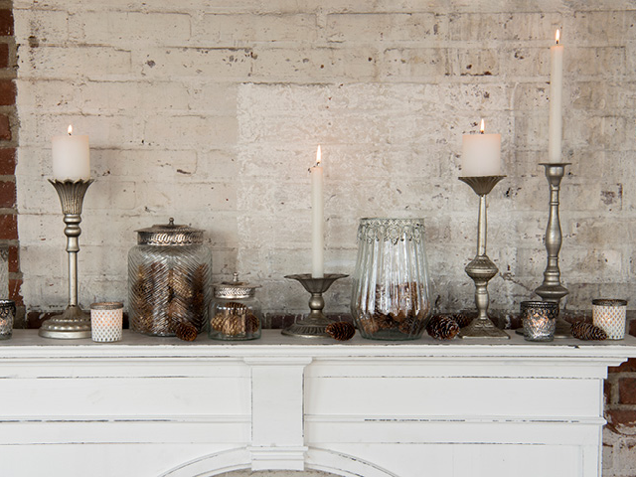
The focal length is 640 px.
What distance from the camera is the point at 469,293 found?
1.33 metres

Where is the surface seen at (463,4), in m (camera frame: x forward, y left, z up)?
(1.31, -0.30, 0.48)

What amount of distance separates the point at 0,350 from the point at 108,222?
0.32 m

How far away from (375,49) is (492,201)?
396mm

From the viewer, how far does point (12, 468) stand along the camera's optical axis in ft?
3.97

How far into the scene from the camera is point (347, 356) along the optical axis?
116 centimetres

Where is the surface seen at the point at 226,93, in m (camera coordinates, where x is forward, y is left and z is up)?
(1.31, 0.19, 0.30)

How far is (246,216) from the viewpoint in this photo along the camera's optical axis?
132 centimetres

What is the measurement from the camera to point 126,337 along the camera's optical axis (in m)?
1.22

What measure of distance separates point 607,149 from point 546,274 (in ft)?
1.00

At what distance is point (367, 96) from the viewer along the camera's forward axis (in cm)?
132

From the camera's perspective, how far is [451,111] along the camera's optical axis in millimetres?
1315

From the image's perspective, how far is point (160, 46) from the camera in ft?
4.30

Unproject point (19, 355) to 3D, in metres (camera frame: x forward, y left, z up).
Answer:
(1.15, 0.54, -0.21)

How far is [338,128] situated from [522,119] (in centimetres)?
38

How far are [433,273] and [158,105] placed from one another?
67 centimetres

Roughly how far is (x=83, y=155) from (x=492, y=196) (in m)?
0.82

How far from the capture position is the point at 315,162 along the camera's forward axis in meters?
1.33
